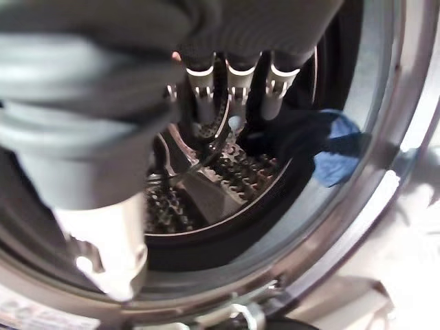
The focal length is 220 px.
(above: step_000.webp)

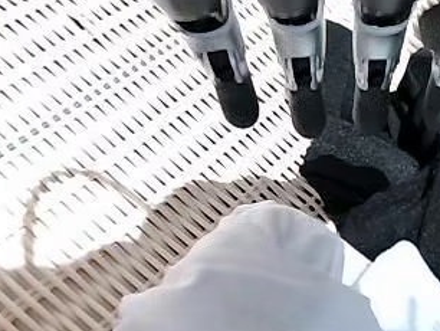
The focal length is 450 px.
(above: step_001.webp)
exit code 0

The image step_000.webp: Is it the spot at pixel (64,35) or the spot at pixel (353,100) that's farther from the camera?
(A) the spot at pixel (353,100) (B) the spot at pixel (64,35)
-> (A) the spot at pixel (353,100)
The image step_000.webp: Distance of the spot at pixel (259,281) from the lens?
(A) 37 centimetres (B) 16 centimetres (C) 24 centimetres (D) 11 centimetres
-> (C) 24 centimetres
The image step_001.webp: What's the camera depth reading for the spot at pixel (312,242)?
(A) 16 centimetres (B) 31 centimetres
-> (A) 16 centimetres
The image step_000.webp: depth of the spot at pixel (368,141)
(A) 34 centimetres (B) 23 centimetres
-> (B) 23 centimetres
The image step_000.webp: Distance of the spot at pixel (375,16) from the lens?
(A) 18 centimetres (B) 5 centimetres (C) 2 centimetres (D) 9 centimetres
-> (A) 18 centimetres
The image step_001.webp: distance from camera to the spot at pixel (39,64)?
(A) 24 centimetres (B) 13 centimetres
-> (A) 24 centimetres
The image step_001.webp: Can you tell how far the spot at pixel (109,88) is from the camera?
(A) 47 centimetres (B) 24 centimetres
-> (B) 24 centimetres
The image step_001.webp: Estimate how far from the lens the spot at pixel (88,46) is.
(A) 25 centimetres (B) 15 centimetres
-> (A) 25 centimetres
